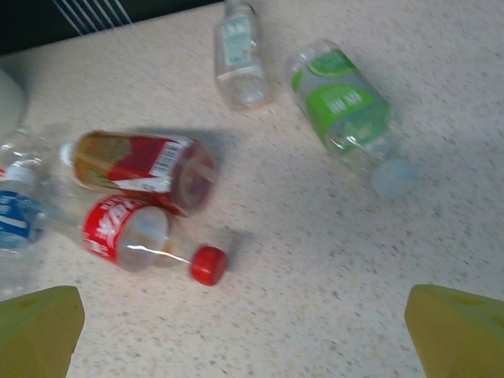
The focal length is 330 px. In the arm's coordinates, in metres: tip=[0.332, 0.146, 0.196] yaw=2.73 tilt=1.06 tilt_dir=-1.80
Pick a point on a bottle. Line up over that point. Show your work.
Bottle: at (347, 113)
Spot straight below the gripper: (320, 355)
Gap right in the picture ≈ 0.052 m
Gap up in the picture ≈ 0.164 m
Picture right, in the arm's axes = (cos(yaw), sin(yaw)) = (cos(2.73), sin(2.73)) = (-0.916, 0.400)
Picture up, in the arm's axes = (-sin(yaw), cos(yaw)) = (-0.400, -0.916)
Move = gap right · picture right + gap up · picture up = 0.052 · (-0.916, 0.400) + 0.164 · (-0.400, -0.916) = (-0.113, -0.129) m
Goal = tip + move = (0.332, 0.146) + (-0.113, -0.129) = (0.219, 0.017) m
Length of the move = √((-0.113)² + (-0.129)²) = 0.171 m
Lined up already (within 0.02 m)? 0.171 ≥ 0.02, so no
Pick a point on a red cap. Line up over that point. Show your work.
Red cap: at (209, 263)
Spot straight below the gripper: (320, 355)
Gap right in the picture ≈ -0.070 m
Gap up in the picture ≈ 0.062 m
Picture right, in the arm's axes = (cos(yaw), sin(yaw)) = (cos(2.73), sin(2.73)) = (-0.916, 0.400)
Picture up, in the arm's axes = (-sin(yaw), cos(yaw)) = (-0.400, -0.916)
Move = gap right · picture right + gap up · picture up = -0.070 · (-0.916, 0.400) + 0.062 · (-0.400, -0.916) = (0.039, -0.085) m
Goal = tip + move = (0.332, 0.146) + (0.039, -0.085) = (0.371, 0.061) m
Length of the move = √(0.039² + (-0.085)²) = 0.094 m
Lined up already (within 0.02 m)? 0.094 ≥ 0.02, so no
